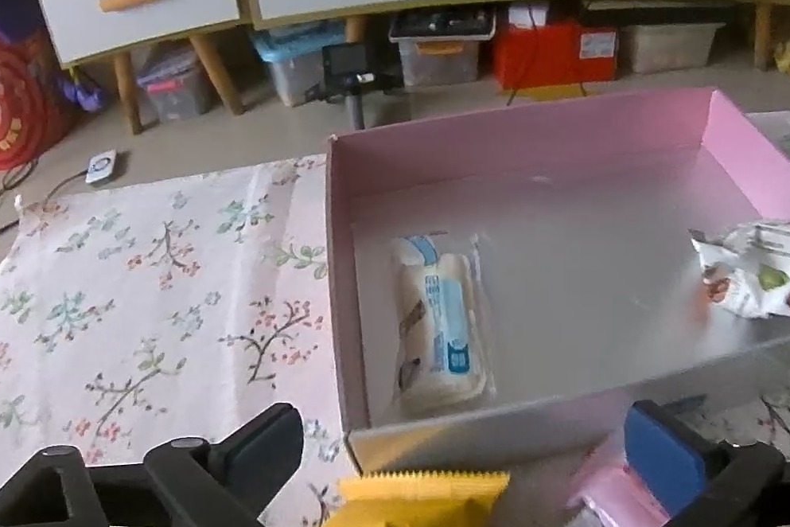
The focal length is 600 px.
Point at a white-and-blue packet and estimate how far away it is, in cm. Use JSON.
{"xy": [439, 322], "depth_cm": 25.2}
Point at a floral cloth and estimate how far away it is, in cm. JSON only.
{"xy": [146, 290], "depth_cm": 30.9}
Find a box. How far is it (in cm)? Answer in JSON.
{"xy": [510, 427], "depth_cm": 20.7}
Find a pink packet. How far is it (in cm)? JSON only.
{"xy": [609, 495], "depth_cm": 19.6}
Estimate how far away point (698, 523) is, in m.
0.072
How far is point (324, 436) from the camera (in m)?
0.246
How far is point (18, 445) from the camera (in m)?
0.234
